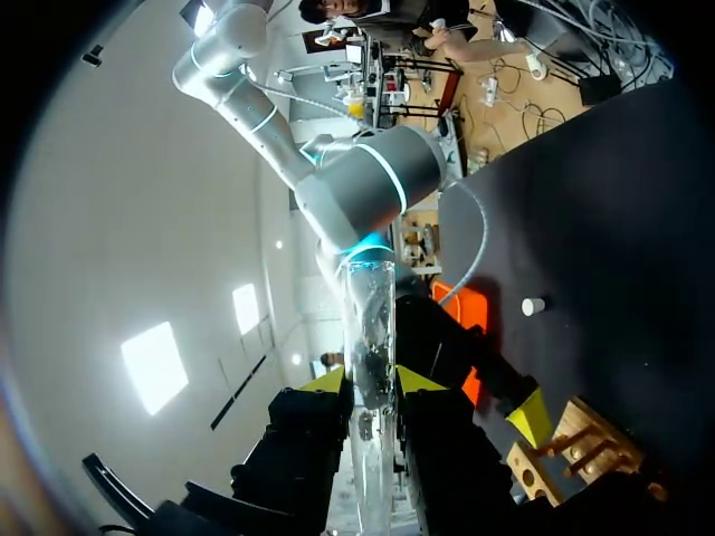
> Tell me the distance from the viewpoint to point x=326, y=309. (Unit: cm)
538.3 cm.
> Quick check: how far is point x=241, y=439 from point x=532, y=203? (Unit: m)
3.266 m.
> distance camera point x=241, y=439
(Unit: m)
2.089 m.
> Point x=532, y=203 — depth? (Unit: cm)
24.8 cm.
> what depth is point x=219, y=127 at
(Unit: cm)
211.8 cm.
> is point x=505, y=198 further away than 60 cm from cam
No.
